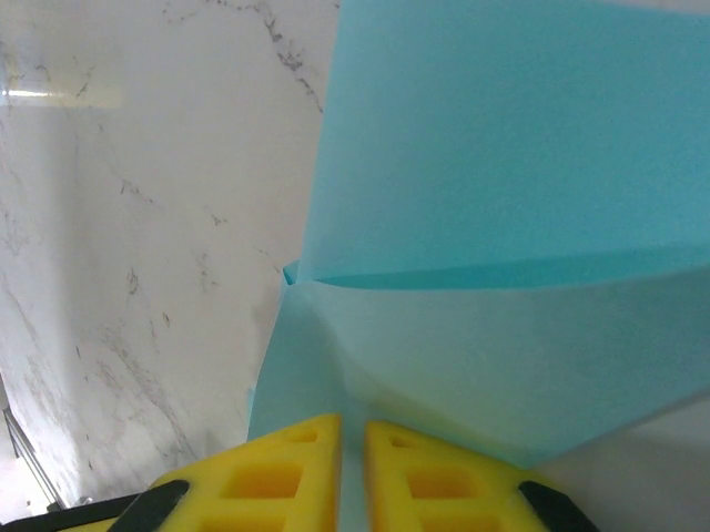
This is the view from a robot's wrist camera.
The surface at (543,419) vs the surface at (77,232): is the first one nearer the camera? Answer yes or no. Yes
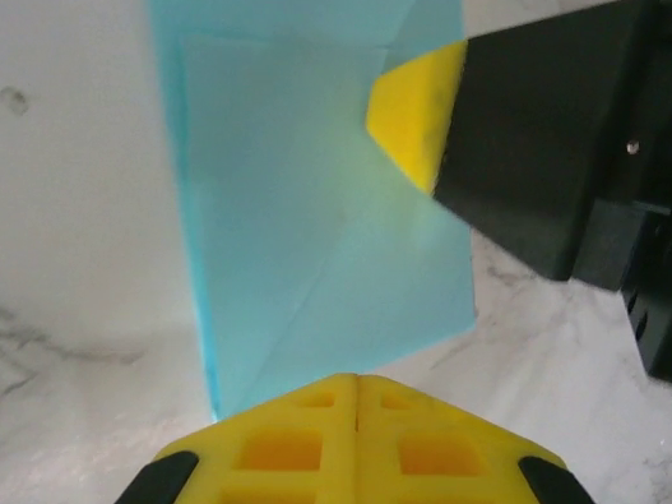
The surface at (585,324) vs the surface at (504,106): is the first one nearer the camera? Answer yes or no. No
